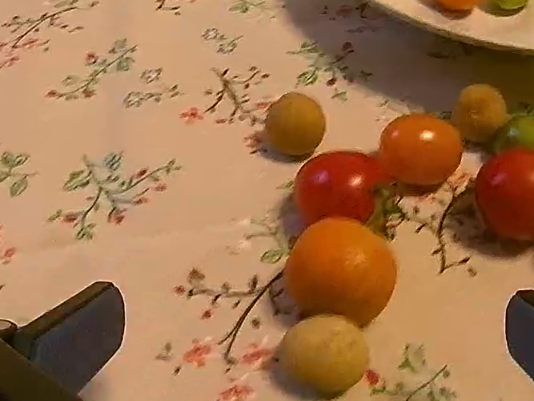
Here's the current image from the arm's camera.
**Does the orange fruit seen at column 339, row 269 measure wider than 8.2 centimeters across?**
nope

**distance camera the tan round fruit seen at column 322, row 353
In cm, please.**
17.5 centimeters

**Quick check: width of the tan round fruit seen at column 322, row 353 in cm?**
2.7 centimeters

**What's the distance between the tan round fruit seen at column 322, row 353 and the orange fruit seen at column 339, row 269 in cm?**
2.7 centimeters

**What depth would a depth sensor at the camera report for the orange fruit seen at column 339, row 269 in cm?**
18.5 centimeters

